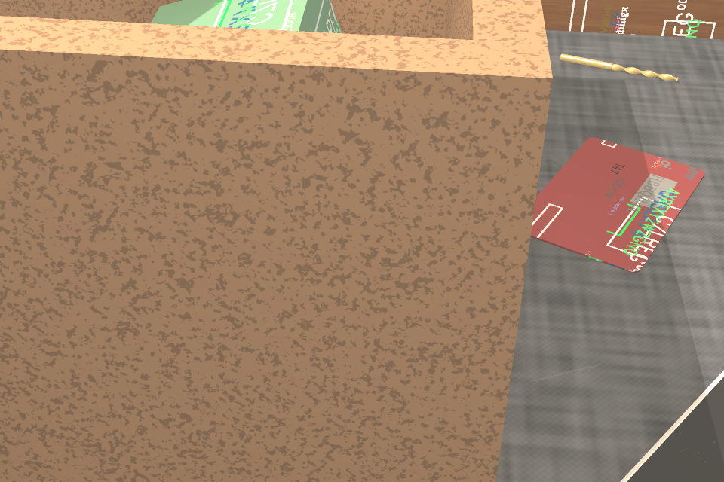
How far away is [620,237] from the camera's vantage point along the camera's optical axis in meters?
0.423

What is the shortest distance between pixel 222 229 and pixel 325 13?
0.734ft

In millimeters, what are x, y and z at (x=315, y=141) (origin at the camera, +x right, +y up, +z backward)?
(-8, 17, -179)

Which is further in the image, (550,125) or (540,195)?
(550,125)

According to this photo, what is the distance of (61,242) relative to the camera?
7.70 inches

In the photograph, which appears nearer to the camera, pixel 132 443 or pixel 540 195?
pixel 132 443

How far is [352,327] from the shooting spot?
0.202 metres

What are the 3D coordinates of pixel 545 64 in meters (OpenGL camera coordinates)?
(0.030, 0.029, -0.172)

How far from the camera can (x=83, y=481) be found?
235 mm

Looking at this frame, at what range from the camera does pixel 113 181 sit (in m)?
0.187

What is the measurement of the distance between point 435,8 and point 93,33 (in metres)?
0.266

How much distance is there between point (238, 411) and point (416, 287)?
0.049 meters

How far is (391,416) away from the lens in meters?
0.216

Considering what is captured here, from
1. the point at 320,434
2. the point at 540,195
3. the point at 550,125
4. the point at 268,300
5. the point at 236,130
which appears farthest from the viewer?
the point at 550,125

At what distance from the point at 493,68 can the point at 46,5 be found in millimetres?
315

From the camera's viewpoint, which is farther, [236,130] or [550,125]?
[550,125]

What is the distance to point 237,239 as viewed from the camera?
19.2cm

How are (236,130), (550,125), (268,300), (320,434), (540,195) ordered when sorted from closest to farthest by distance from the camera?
(236,130) < (268,300) < (320,434) < (540,195) < (550,125)

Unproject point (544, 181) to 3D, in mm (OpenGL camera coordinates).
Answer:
(78, 25, -457)

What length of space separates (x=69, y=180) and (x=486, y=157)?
0.073 meters

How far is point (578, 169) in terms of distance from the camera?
0.463 metres

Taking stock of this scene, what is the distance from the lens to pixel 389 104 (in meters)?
0.173

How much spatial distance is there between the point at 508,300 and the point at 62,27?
0.092 meters
